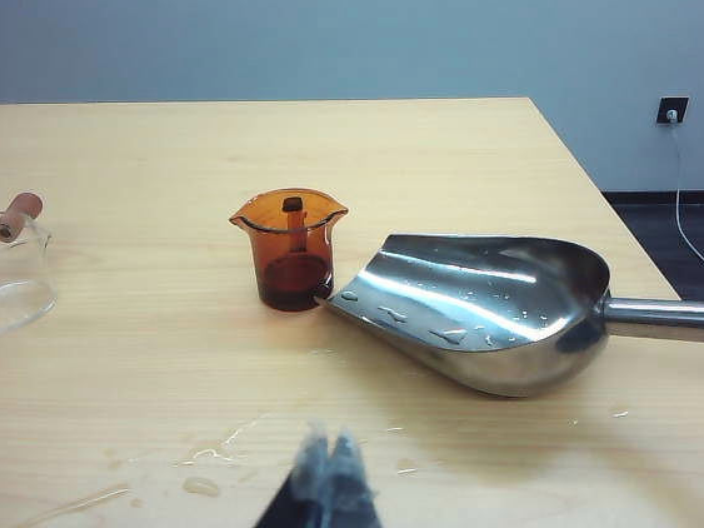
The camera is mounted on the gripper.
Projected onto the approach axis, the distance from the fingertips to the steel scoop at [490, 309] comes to 7.7 inches.
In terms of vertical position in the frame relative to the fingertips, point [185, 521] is further down.
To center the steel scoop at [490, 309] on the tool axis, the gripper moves 2.6 inches to the right and 5.2 inches down.
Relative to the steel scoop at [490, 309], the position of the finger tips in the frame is lower.
